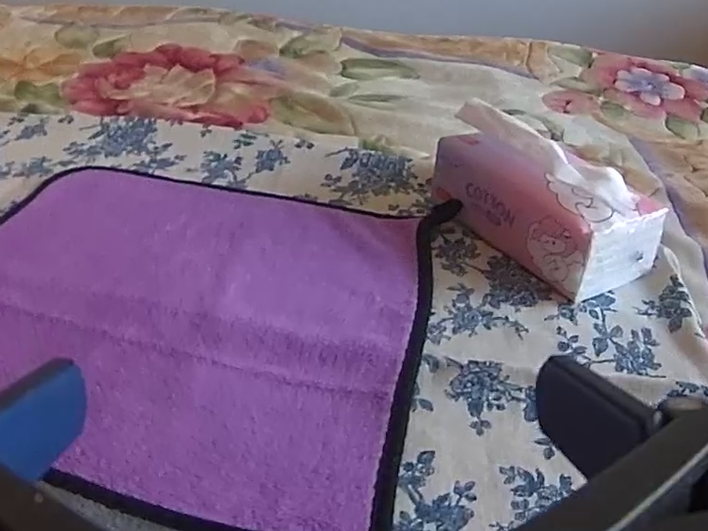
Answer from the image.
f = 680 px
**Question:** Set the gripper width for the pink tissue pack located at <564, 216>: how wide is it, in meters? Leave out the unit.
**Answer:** 0.08

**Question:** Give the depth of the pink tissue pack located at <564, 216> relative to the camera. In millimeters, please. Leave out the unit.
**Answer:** 404

